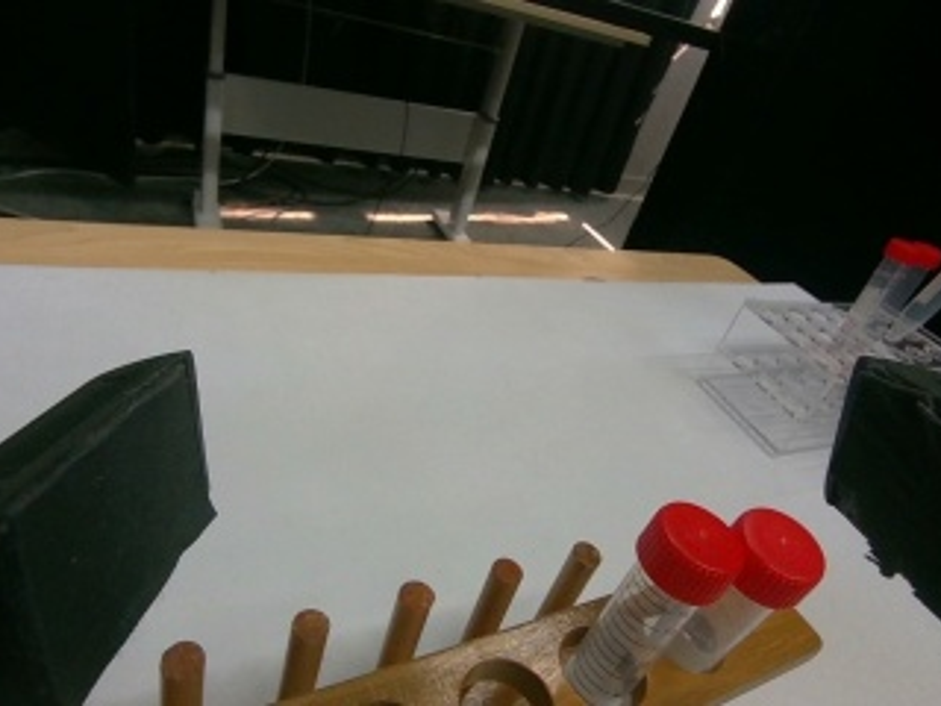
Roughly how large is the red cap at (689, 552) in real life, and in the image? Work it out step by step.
Real span: about 2.1 cm
Edge pixels: (662, 589), (715, 518)
Span in the image = sqrt((715 - 662)^2 + (589 - 518)^2) = 89 px
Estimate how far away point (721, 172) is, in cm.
144.4
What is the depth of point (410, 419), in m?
0.351
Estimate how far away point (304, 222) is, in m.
1.891
